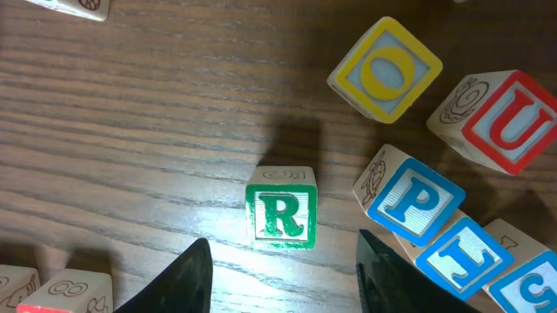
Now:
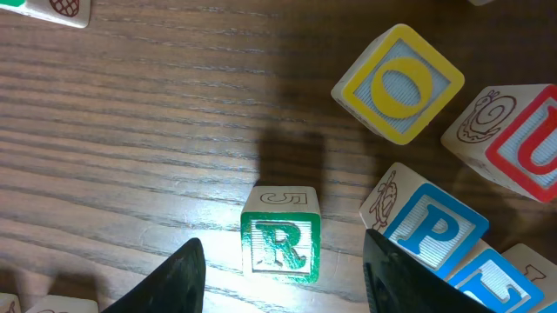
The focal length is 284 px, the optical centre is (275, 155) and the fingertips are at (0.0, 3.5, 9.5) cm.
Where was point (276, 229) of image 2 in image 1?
[277, 200]
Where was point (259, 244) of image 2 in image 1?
[262, 214]
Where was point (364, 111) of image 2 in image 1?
[355, 94]
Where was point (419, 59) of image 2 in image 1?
[402, 48]
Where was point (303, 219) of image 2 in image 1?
[301, 191]
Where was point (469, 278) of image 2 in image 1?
[448, 244]
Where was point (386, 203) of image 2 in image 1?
[376, 179]
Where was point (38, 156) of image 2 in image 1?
[59, 138]
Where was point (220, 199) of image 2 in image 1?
[226, 178]
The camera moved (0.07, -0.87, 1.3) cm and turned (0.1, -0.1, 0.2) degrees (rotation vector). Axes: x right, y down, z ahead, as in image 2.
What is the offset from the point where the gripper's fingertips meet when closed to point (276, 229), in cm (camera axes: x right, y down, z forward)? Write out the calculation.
In image 1: (277, 200)
Lens distortion: small
Without the rotation = (277, 200) rotated by (-0.1, 0.1, -0.2) degrees = (278, 201)
Shift in y = 201 − 229 = -28 px
Pixels from centre = 201 − 155 = 46 px
Depth = (focal length × move down − pixels from centre × move ahead) / shift = (284 × (-0.87) − 46 × 1.3) / (-28) = (-247.08 − 59.8) / (-28) = -306.88 / (-28) = 11.0 cm
Right of the camera = (x − centre x) × depth / focal length = (276 − 275) × 11.0 / 284 = 0.0 cm
Down from the camera = (y − centre y) × depth / focal length = (229 − 155) × 11.0 / 284 = 2.9 cm
From the fingertips = (right, down, depth) − fingertips = (0.0, 2.9, 11.0) − (0.0, 3.5, 9.5) = (0.0, -0.6, 1.5) cm
Would closing now pinch that exact spot? no
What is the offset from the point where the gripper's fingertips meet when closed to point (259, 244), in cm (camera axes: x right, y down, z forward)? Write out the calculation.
In image 1: (262, 214)
Lens distortion: small
Without the rotation = (262, 214) rotated by (-0.1, 0.1, -0.2) degrees = (263, 215)
Shift in y = 215 − 244 = -29 px
Pixels from centre = 215 − 155 = 60 px
Depth = (focal length × move down − pixels from centre × move ahead) / shift = (284 × (-0.87) − 60 × 1.3) / (-29) = (-247.08 − 78) / (-29) = -325.08 / (-29) = 11.2 cm
Right of the camera = (x − centre x) × depth / focal length = (259 − 275) × 11.2 / 284 = -0.6 cm
Down from the camera = (y − centre y) × depth / focal length = (244 − 155) × 11.2 / 284 = 3.5 cm
From the fingertips = (right, down, depth) − fingertips = (-0.6, 3.5, 11.2) − (0.0, 3.5, 9.5) = (-0.6, 0.0, 1.7) cm
Would closing now pinch that exact spot? no
